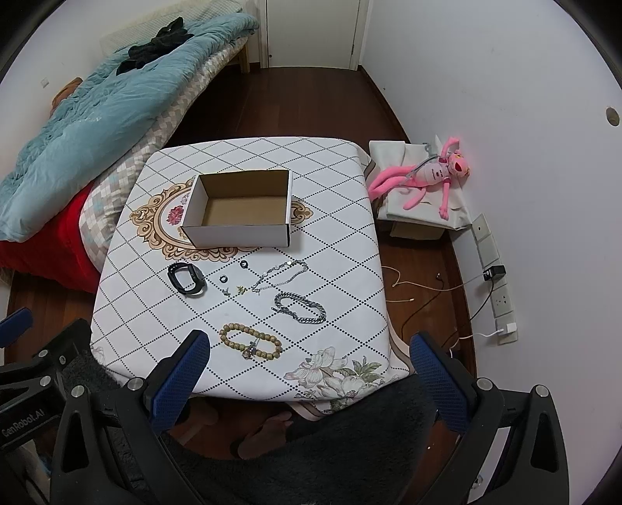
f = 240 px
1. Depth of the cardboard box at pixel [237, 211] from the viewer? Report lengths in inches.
About 17 in.
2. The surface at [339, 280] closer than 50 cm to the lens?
Yes.
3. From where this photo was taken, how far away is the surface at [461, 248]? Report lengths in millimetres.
About 797 mm.
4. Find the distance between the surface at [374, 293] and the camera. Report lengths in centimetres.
About 39 cm.
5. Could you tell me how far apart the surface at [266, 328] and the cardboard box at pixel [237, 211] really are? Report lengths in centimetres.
About 23 cm.
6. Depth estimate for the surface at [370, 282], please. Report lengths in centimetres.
About 39 cm.
